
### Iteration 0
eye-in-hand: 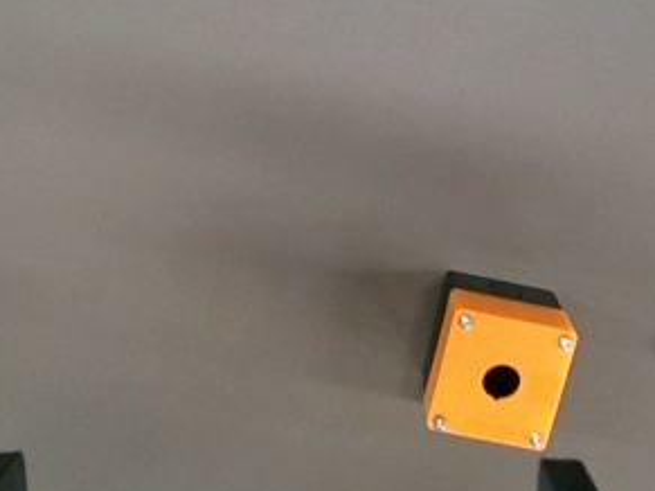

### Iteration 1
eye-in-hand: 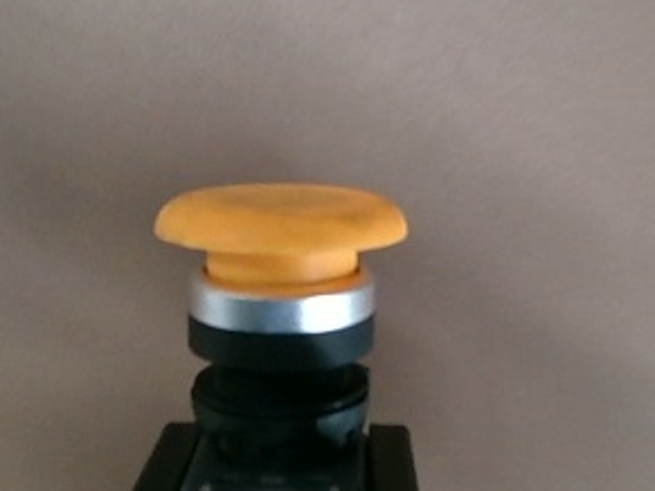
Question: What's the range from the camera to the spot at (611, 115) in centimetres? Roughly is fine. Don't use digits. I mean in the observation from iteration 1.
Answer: twenty-two centimetres


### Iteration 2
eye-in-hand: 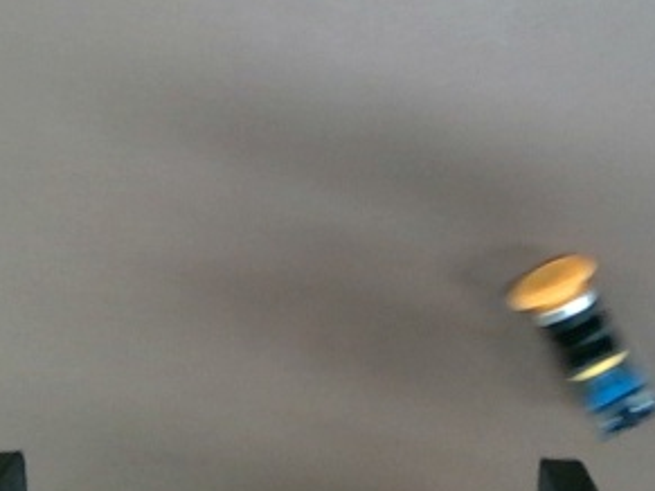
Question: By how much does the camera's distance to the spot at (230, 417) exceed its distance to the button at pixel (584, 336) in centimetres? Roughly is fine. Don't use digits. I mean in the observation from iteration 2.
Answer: six centimetres

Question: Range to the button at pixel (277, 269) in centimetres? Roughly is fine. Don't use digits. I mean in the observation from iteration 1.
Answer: fourteen centimetres

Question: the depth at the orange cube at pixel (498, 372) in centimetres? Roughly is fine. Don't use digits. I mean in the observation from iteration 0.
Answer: fifty-two centimetres

